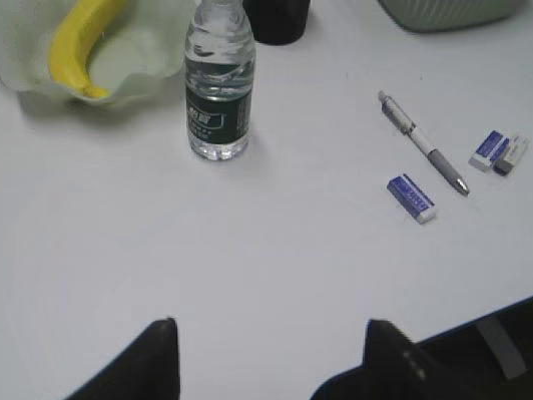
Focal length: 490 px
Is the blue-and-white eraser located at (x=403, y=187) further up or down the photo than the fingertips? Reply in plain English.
The blue-and-white eraser located at (x=403, y=187) is further up in the photo.
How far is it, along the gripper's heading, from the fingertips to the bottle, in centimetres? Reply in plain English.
30.0 centimeters more.
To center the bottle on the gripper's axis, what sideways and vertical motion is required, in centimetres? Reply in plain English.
Needs 3.4 centimeters to the left and 6.7 centimeters up to point at the bottle.
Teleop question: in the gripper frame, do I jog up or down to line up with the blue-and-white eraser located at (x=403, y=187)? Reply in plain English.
In the end effector's frame, the vertical direction toward the blue-and-white eraser located at (x=403, y=187) is down.
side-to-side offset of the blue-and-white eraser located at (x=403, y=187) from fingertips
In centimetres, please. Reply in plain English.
About 13.0 centimeters to the right, I think.
